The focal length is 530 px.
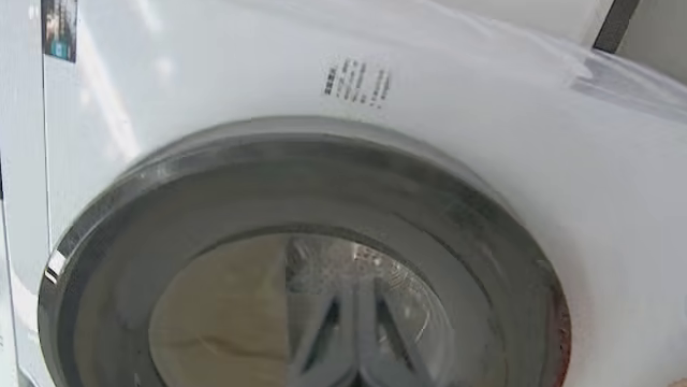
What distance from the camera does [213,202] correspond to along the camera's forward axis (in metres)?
0.400

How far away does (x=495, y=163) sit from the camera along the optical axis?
43.7 cm

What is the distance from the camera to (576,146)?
1.417 ft

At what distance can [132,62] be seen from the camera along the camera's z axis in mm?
405

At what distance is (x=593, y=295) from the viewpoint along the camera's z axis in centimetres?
49.5

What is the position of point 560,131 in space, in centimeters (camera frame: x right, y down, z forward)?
(17.2, -4.9, 42.6)

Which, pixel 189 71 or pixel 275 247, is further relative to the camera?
pixel 275 247

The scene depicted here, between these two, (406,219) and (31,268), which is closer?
(406,219)

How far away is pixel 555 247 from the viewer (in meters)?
0.472

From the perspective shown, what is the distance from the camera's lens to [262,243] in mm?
471

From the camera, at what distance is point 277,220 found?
0.421 m

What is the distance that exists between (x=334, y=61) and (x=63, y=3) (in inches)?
7.64

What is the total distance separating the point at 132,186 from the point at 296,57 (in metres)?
0.151

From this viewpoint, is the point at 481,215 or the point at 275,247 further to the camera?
the point at 275,247

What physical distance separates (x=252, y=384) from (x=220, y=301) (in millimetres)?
129

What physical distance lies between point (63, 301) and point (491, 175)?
37.4 centimetres

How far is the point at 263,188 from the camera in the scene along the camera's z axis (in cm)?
39.3

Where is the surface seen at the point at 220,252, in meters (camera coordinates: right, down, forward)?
(-0.109, 0.052, 0.463)

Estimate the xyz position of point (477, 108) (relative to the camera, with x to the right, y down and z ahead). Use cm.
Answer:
(10.2, -6.5, 41.7)

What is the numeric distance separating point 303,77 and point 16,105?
22.8 cm

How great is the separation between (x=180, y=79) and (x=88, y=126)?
0.088 meters
